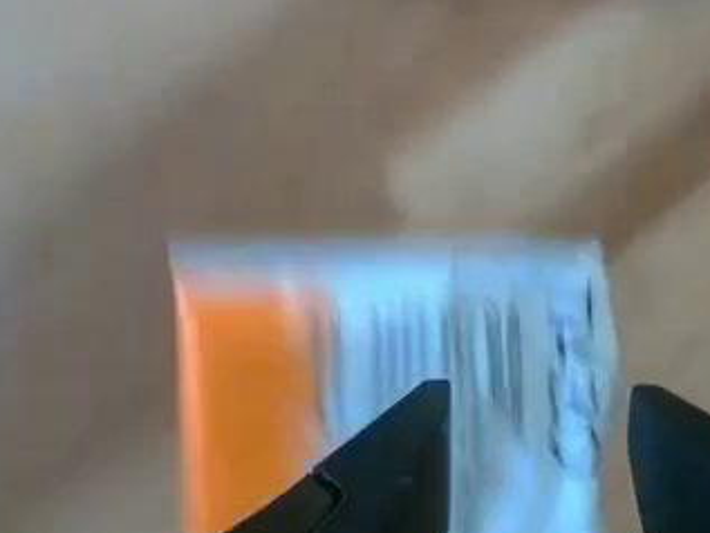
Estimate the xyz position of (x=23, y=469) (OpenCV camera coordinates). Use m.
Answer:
(-0.051, 0.032, 0.124)

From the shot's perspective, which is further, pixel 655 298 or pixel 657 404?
pixel 655 298

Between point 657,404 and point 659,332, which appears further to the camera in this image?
point 659,332

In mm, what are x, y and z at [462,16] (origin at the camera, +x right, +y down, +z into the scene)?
(20, -46, 133)

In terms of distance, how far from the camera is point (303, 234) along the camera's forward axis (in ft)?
0.424

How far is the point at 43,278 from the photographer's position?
123 mm

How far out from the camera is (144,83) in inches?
4.93

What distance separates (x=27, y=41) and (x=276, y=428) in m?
0.071

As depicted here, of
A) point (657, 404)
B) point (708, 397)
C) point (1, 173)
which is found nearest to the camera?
point (657, 404)

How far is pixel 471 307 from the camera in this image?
129 millimetres

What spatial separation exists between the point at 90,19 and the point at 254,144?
0.030 meters

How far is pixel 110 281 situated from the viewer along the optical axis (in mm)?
125

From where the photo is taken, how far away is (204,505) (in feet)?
0.395

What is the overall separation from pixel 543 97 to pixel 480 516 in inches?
3.12

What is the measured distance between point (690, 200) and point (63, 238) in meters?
0.116

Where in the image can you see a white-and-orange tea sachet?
(402,384)

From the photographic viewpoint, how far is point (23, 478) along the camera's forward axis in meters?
0.124

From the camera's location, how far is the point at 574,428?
0.133 meters
